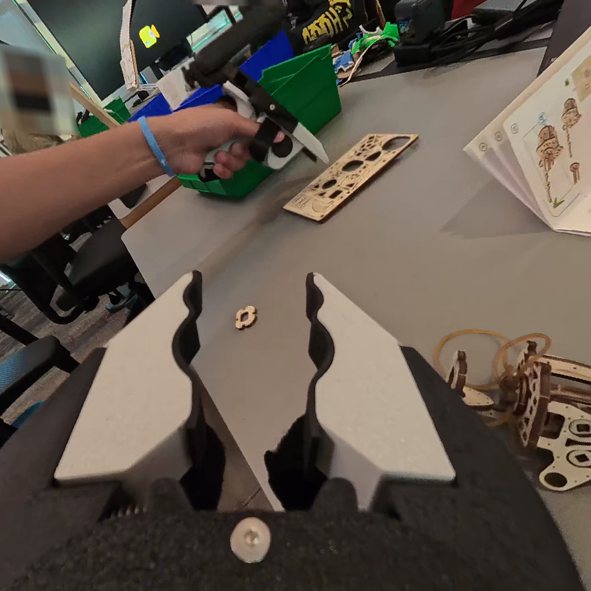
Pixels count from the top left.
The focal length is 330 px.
depth of the point at [71, 317] relative to the point at [329, 117], how much more
Report lengths in cm. 60.0
How far is the point at [79, 15] from me, looking through this camera? Report lengths in cm. 284.9
closer to camera: the point at [575, 408] or the point at [553, 341]? point at [575, 408]
